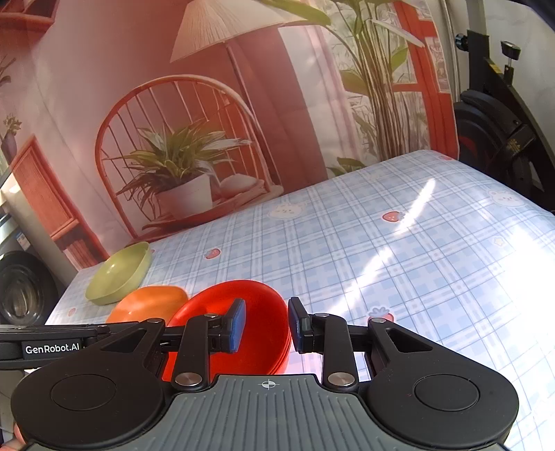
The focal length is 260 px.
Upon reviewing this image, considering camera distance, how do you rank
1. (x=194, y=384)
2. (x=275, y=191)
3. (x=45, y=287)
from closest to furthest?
(x=194, y=384), (x=275, y=191), (x=45, y=287)

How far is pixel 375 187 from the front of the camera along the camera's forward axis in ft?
1.27

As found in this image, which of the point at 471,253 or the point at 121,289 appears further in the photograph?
the point at 121,289

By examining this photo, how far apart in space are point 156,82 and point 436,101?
64.5 centimetres

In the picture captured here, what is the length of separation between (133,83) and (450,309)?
653mm

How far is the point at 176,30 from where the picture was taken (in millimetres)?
373

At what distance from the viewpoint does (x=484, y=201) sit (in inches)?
10.24

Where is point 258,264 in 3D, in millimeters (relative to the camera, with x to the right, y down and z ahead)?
(-9, 30, 344)

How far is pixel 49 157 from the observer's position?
1.619 ft

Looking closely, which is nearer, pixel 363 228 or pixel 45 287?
pixel 363 228

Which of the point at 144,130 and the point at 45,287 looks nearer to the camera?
the point at 144,130

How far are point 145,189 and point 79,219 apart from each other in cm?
25.1

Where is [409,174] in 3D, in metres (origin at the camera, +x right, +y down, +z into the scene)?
(0.244, -0.114, 0.380)

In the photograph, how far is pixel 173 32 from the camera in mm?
375

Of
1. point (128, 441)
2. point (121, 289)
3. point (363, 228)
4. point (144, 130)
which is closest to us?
point (128, 441)

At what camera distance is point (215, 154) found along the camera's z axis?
547 mm

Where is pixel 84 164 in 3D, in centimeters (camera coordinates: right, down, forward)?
(-46.0, -19.7, 52.4)

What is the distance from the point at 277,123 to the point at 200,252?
12.49 inches

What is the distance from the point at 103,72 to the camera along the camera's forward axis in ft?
1.32

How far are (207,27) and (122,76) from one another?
211 millimetres

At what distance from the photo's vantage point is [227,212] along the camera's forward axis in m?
0.62

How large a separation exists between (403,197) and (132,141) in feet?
1.83

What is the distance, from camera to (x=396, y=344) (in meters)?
0.08
